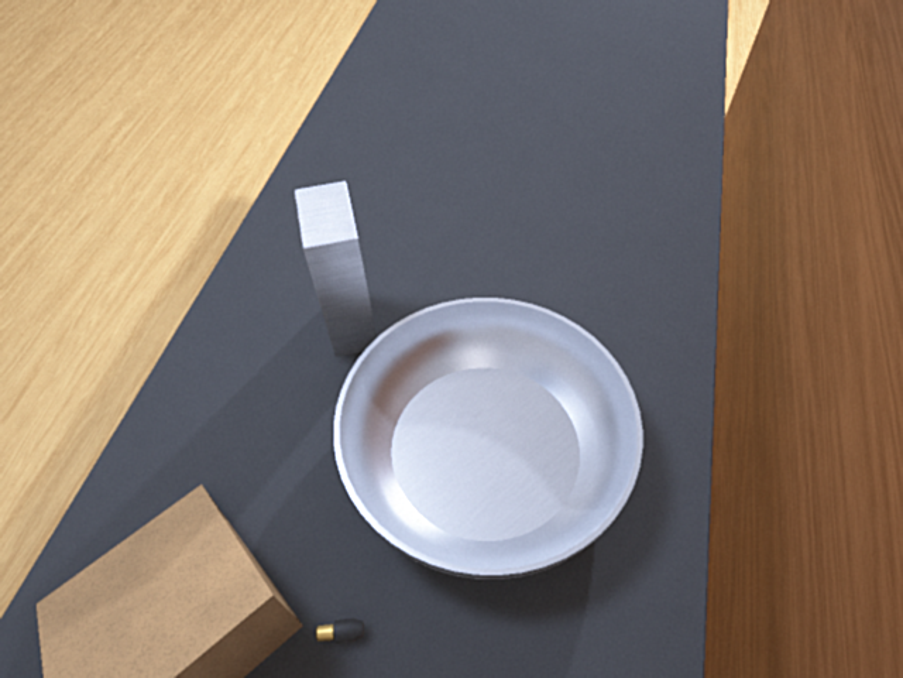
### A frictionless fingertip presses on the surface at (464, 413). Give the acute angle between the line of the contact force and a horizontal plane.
approximately 90°

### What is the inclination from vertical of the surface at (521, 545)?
approximately 57°

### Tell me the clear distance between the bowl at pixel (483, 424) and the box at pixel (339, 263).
approximately 3 cm

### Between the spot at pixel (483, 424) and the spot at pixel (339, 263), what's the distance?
approximately 19 cm

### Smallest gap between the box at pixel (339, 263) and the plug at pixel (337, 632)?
approximately 24 cm

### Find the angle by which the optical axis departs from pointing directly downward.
approximately 35°

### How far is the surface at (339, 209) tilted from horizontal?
approximately 0°

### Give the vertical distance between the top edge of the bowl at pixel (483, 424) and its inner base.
approximately 5 cm

